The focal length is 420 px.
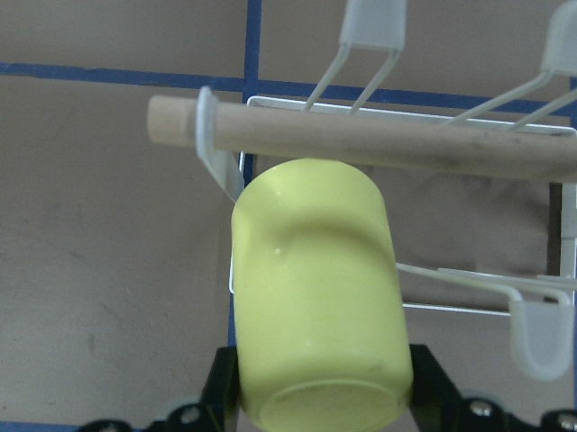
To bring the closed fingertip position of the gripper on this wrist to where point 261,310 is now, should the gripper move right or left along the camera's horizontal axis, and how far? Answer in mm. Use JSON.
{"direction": "left", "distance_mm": 21}

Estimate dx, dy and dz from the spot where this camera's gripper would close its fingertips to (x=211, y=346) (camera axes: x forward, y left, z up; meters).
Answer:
(0.117, 0.064, -0.028)

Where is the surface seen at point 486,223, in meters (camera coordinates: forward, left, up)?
(0.289, -0.135, -0.005)

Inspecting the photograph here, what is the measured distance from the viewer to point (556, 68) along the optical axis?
13.4 centimetres

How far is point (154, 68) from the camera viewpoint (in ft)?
0.946

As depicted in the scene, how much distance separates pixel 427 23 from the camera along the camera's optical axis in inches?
11.72

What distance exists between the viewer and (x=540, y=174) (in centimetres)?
11.6

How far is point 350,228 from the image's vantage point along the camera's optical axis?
146 mm

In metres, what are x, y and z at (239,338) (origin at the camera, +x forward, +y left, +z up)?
(0.143, 0.017, -0.042)

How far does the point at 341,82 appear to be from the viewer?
0.958 ft

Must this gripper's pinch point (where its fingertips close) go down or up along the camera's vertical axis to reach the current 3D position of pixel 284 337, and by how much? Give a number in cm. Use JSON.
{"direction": "up", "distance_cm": 2.1}

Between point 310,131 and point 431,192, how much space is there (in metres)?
0.200

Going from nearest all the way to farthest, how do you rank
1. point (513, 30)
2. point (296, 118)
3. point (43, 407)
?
point (296, 118) → point (43, 407) → point (513, 30)

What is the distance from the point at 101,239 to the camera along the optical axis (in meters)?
0.279

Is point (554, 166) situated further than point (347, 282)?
No

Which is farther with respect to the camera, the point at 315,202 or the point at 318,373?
the point at 315,202

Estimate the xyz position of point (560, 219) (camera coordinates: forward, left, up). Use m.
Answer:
(0.291, -0.188, -0.002)

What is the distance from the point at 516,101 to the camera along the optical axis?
29.6cm

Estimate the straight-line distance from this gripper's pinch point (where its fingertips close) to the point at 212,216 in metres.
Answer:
0.150

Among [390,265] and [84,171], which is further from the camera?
[84,171]

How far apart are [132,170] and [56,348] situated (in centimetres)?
12.7

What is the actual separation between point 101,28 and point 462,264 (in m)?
0.297

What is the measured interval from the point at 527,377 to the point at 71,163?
341 millimetres

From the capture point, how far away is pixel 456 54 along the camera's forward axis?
29.7cm

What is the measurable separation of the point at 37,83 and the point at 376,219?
0.847ft

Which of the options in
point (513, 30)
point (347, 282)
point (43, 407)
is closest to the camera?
point (347, 282)

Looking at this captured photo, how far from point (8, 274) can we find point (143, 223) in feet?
0.309
